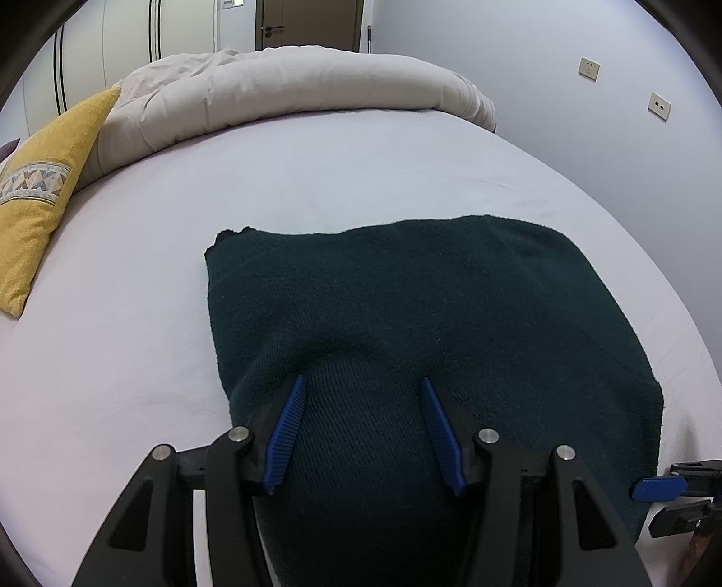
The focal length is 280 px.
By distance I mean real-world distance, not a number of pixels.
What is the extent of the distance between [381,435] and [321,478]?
29mm

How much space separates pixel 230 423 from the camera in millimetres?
124

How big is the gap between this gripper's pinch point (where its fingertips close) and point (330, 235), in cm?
9.4

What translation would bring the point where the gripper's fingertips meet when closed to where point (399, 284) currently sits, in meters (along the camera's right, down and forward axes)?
(0.020, -0.049, 0.014)

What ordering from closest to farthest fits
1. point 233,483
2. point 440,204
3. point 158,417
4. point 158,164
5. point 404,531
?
1. point 233,483
2. point 404,531
3. point 158,417
4. point 440,204
5. point 158,164

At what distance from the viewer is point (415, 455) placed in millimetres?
95

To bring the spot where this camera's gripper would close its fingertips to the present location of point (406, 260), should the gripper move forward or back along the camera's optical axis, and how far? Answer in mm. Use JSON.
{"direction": "forward", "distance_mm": 24}

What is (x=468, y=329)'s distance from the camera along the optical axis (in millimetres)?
131

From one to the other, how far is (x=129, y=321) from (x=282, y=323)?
0.14 meters

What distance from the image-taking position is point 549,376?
0.12 metres

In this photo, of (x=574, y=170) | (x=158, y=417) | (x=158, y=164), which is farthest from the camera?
(x=574, y=170)

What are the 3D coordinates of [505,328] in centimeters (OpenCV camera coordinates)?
(7.6, 0.9, 13.1)

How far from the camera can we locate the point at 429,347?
0.12 meters

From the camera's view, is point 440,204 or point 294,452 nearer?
point 294,452

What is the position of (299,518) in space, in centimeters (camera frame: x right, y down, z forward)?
(-2.3, 7.8, 8.1)

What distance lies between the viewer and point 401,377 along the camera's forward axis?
0.12 m

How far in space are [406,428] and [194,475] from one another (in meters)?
0.08

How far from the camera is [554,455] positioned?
0.198 ft

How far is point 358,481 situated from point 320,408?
33 mm

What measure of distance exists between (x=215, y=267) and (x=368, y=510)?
0.17 meters

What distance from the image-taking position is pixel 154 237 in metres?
0.21

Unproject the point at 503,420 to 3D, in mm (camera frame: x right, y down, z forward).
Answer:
(63, 48, 103)

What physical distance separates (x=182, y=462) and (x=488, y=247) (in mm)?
196

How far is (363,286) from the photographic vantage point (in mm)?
141

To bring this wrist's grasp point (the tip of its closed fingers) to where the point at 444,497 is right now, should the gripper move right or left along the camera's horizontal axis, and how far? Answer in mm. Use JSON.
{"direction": "right", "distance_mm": 32}

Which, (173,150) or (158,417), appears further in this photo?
(173,150)

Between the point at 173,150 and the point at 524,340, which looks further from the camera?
the point at 173,150
